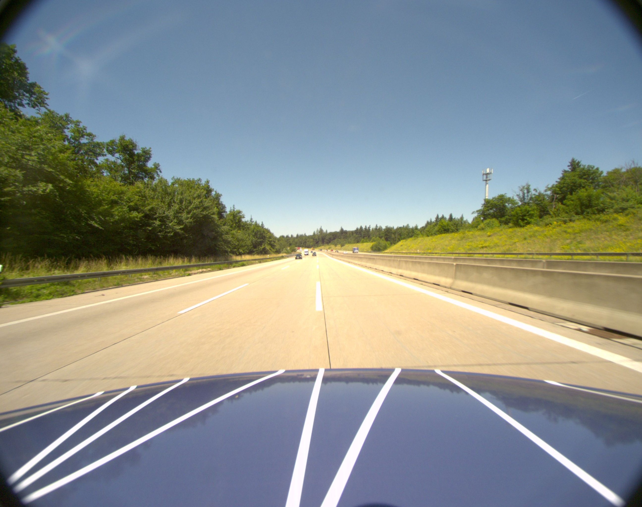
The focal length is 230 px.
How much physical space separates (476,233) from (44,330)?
202 ft

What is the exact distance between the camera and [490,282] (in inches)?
273

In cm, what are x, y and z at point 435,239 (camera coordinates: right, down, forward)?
(3250, -467, 6484)

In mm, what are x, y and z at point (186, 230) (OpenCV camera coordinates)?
(-15938, -3027, 26550)

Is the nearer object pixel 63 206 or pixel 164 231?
pixel 63 206

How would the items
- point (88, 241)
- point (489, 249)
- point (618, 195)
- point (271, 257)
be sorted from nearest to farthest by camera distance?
point (88, 241) < point (618, 195) < point (489, 249) < point (271, 257)

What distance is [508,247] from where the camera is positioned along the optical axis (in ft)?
118

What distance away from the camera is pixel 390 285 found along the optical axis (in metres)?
10.9

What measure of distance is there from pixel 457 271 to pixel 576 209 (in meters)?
39.5

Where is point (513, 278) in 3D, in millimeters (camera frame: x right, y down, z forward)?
(5186, 605, 6124)

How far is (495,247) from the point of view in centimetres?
3913

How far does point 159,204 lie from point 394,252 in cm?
6514

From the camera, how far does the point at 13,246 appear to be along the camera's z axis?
11.5 m

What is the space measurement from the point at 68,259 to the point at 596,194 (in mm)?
57677

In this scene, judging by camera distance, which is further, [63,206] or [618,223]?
[618,223]

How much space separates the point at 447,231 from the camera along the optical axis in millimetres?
66387

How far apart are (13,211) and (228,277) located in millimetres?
11184

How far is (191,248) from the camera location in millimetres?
27118

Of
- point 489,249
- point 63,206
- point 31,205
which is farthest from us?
point 489,249

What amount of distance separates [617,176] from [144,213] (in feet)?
303

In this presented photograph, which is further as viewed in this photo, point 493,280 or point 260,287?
point 260,287

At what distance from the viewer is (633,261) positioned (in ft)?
58.3

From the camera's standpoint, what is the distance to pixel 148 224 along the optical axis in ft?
66.3
